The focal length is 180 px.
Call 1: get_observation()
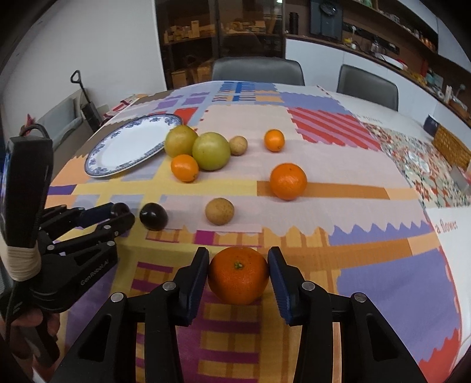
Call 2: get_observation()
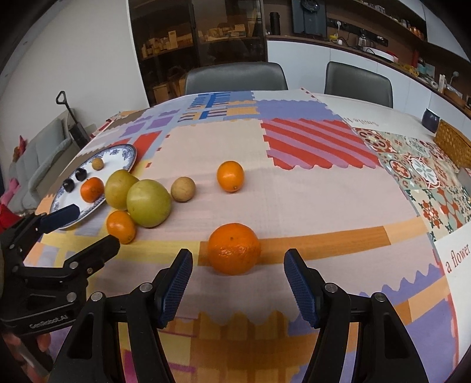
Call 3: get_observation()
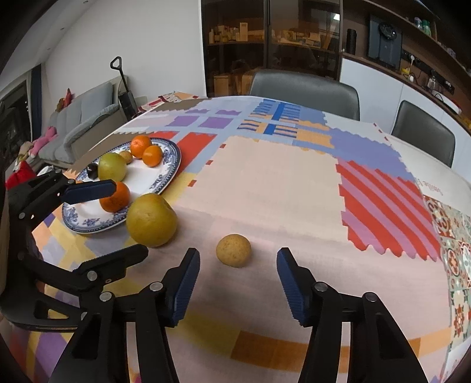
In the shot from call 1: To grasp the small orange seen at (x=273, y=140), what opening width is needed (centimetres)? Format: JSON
{"value_cm": 3.1}
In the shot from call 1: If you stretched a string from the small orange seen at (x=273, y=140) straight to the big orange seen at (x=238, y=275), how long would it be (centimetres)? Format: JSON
{"value_cm": 19.7}
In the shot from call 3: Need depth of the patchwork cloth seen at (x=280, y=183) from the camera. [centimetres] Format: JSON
{"value_cm": 22.3}
